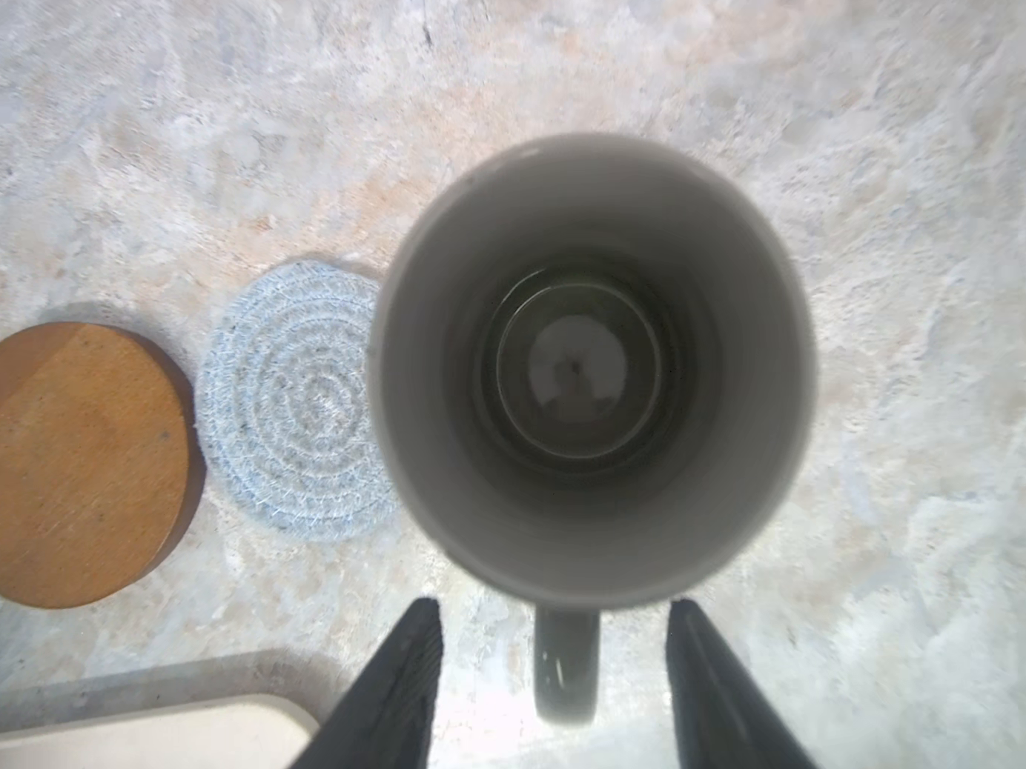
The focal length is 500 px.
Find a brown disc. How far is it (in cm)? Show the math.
Location: (69, 467)
Endpoints: (43, 324), (88, 602)
Span in the image = √((88 - 43)² + (602 - 324)²) = 282 px
Physical span ≈ 10.9 cm
Depth = focal length · physical span / span in the image = 500 · 10.9 / 282 = 19.3 cm
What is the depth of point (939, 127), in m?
0.207
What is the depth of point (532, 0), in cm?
21.7
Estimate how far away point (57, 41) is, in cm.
22.5
